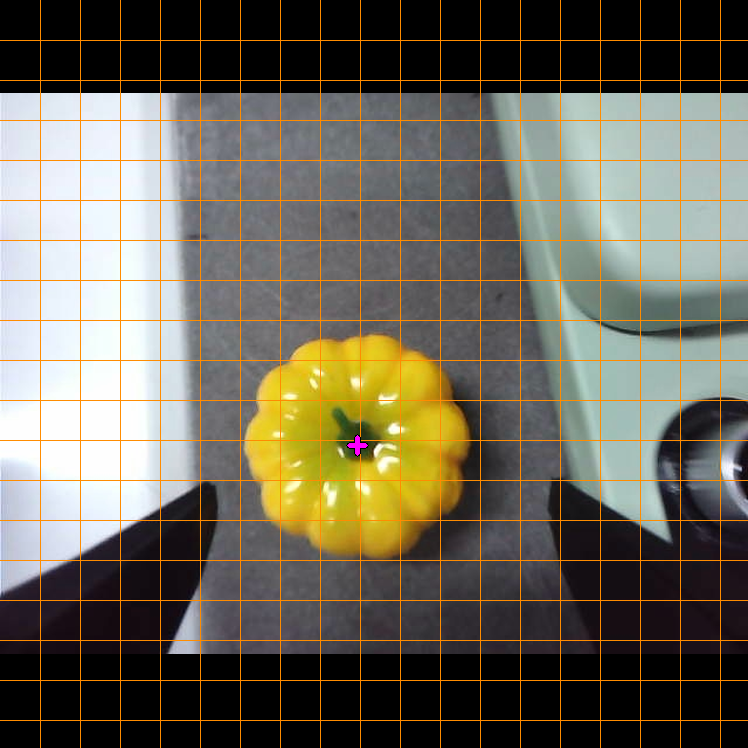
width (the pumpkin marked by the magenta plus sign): 7 centimeters
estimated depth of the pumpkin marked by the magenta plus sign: 17 centimeters
